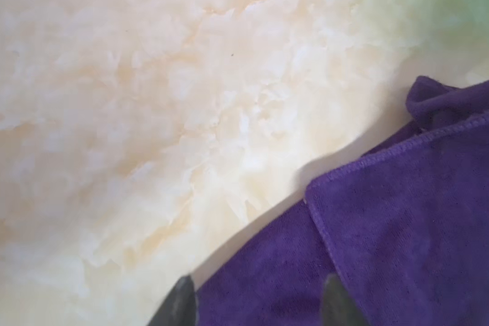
[INFO] L/R offset from the gripper to the purple towel at (455, 227): 13.2 cm to the right
[INFO] forward gap from the jaw tips along the tool axis to the purple towel at (455, 227): 8.6 cm
